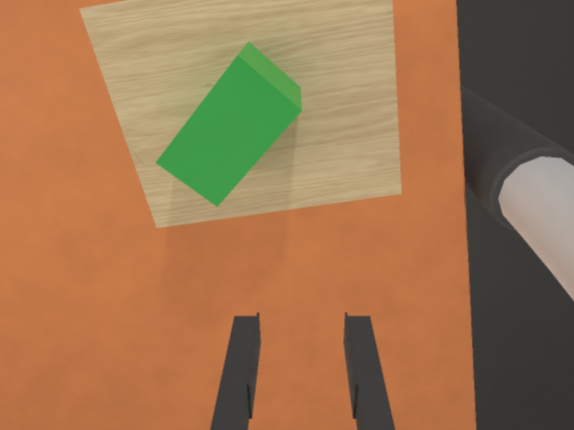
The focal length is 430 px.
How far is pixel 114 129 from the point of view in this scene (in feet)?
1.330

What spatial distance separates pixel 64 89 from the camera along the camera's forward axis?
38.9 centimetres

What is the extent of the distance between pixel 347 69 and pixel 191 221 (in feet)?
0.712

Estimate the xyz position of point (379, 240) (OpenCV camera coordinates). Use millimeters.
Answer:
(99, 28, 459)

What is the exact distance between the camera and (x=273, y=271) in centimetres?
48.0

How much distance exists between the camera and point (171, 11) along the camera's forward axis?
357 millimetres

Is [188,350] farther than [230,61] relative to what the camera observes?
Yes

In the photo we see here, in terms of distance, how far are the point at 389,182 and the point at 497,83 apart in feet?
2.877

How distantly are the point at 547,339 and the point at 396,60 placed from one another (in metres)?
1.545

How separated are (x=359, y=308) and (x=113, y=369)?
1.054ft

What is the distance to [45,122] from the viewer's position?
403mm

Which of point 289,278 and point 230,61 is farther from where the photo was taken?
point 289,278

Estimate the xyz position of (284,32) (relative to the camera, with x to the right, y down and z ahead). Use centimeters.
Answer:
(-0.2, -15.4, 36.2)

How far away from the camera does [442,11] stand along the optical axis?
353 millimetres

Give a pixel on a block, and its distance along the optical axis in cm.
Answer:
(233, 126), 32.0 cm

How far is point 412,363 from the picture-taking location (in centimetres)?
54.4

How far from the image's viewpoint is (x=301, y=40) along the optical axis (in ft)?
1.198

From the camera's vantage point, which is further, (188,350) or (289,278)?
(188,350)
